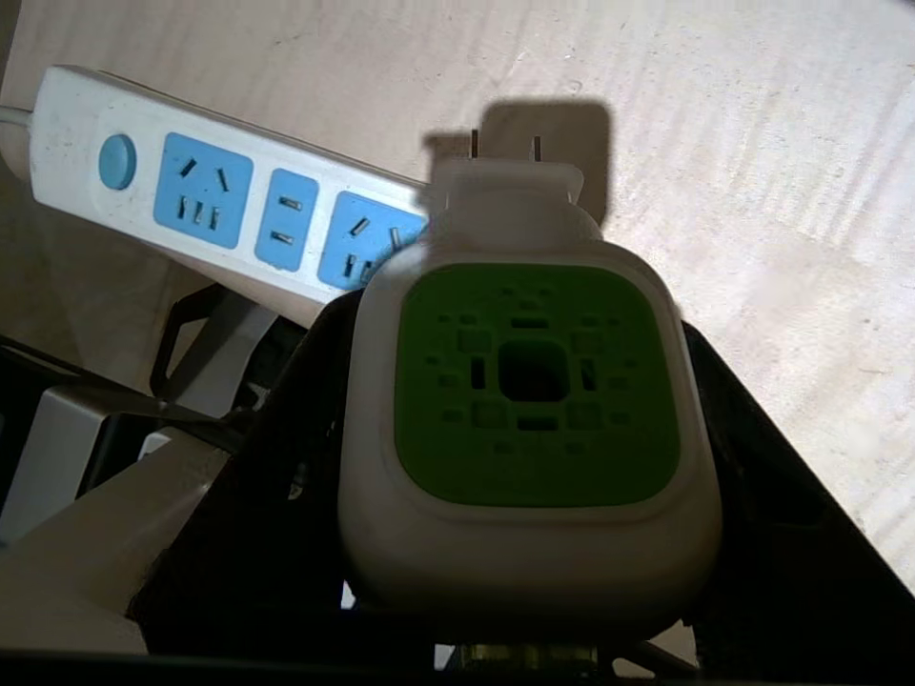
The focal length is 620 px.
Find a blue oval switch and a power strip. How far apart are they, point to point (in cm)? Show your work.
Blue oval switch: at (119, 160), depth ~ 22.8 cm
Power strip: at (263, 208), depth ~ 22.3 cm
Difference across the image ~ 5.9 cm
Depth difference = 22.8 - 22.3 = 0.5 cm
Total distance = sqrt(difference across the image**2 + depth difference**2) = sqrt(5.9**2 + 0.5**2) = 5.9 cm
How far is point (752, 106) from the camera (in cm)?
21.4
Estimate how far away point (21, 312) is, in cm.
118.8
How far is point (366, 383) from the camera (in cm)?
8.5
